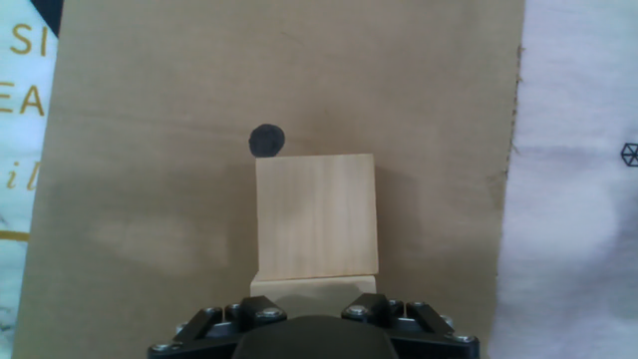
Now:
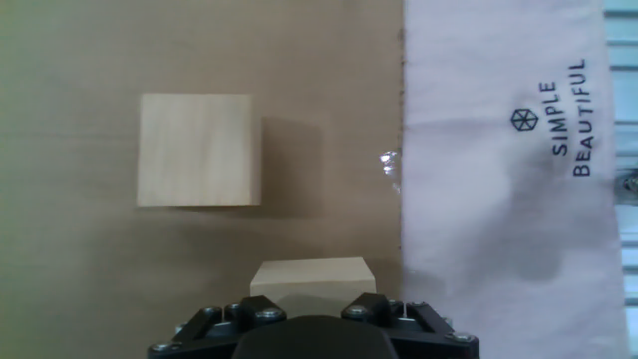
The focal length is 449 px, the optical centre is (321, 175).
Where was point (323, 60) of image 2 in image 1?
[435, 69]
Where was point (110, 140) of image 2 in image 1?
[204, 130]
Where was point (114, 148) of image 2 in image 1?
[208, 139]
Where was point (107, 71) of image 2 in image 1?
[207, 56]
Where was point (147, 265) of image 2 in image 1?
[232, 268]
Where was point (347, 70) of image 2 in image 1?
[459, 83]
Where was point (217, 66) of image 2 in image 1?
[324, 64]
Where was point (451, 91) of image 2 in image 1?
[563, 116]
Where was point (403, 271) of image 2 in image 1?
[496, 301]
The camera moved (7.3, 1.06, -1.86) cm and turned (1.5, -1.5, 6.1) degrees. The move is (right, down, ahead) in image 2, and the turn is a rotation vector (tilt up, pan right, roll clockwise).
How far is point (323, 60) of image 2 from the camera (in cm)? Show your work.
Same point in image 1: (435, 69)
Lens distortion: small
Corrected for the turn = (435, 69) rotated by (-1.5, 1.5, -6.1) degrees = (435, 69)
Shift in x = 435 − 323 = 112 px
Pixels from centre = 435 − 321 = 114 px
Depth = (focal length × move right − pixels from centre × move ahead) / shift = (449 × 7.3 − 114 × (-1.86)) / 112 = (3277.7 − (-212.04)) / 112 = 3489.74 / 112 = 31.2 cm
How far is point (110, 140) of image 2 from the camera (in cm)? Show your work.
Same point in image 1: (204, 130)
Lens distortion: small
Corrected for the turn = (204, 130) rotated by (-1.5, 1.5, -6.1) degrees = (213, 154)
Shift in x = 213 − 110 = 103 px
Pixels from centre = 213 − 321 = -108 px
Depth = (focal length × move right − pixels from centre × move ahead) / shift = (449 × 7.3 − (-108) × (-1.86)) / 103 = (3277.7 − 200.88) / 103 = 3076.82 / 103 = 29.9 cm
